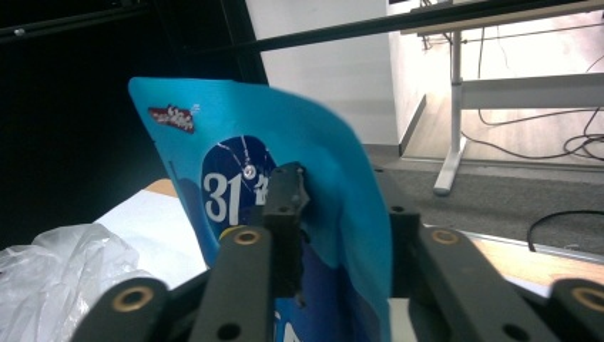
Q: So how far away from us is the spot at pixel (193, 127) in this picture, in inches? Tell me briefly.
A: The camera sees the spot at pixel (193, 127) at a depth of 6.2 in.
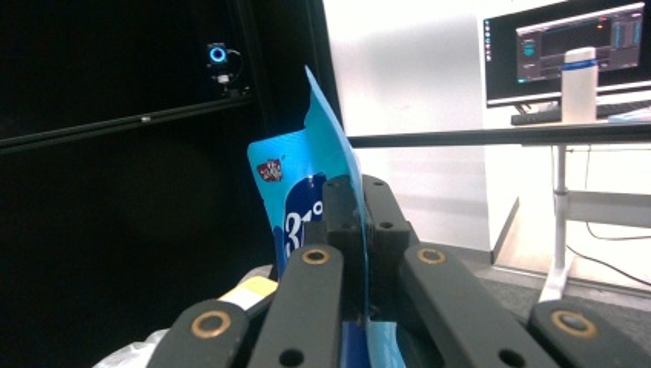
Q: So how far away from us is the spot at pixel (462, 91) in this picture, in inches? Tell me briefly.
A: The camera sees the spot at pixel (462, 91) at a depth of 58.1 in.
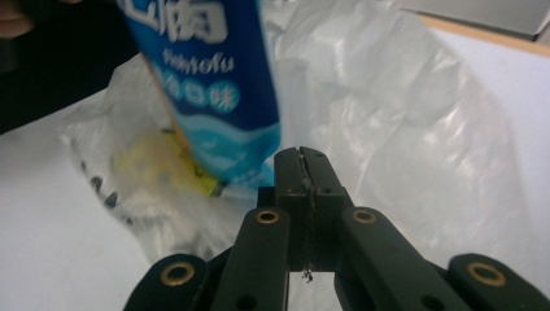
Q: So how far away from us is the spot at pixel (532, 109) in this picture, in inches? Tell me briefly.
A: The camera sees the spot at pixel (532, 109) at a depth of 9.1 in.
